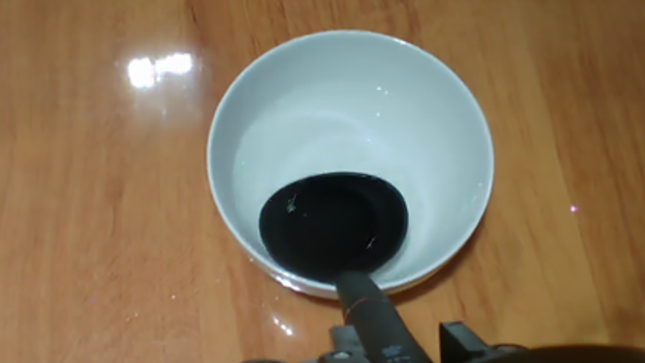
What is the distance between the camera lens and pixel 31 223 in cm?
48.9

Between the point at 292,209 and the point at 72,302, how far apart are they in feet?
0.548

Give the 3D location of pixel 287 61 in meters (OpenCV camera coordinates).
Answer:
(-0.025, -0.083, 0.480)

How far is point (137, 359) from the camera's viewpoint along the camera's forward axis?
1.492 feet

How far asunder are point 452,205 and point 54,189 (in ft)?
0.939

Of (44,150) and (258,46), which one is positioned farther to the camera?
(258,46)

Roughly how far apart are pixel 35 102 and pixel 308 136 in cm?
21.6

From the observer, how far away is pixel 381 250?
0.442m

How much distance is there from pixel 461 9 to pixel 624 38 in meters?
0.132

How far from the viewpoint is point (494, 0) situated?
587mm

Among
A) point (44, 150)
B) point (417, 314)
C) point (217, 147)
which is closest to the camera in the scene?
point (217, 147)

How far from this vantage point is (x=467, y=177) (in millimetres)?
451

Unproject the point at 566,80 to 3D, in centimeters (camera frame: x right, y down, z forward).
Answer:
(19.2, -8.0, 55.9)

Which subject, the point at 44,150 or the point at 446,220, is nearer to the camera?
the point at 446,220

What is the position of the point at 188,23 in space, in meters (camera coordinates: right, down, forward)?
(-0.111, -0.130, 0.563)

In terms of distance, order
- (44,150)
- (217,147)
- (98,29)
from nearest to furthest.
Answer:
(217,147)
(44,150)
(98,29)

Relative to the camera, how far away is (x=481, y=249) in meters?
0.499

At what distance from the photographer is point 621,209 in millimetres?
517

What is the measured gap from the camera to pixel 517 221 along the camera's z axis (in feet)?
1.669

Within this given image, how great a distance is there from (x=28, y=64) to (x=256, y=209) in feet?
0.757

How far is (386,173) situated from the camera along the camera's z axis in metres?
0.498

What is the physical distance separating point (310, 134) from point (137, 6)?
192mm

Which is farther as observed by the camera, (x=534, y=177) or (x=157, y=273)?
(x=534, y=177)
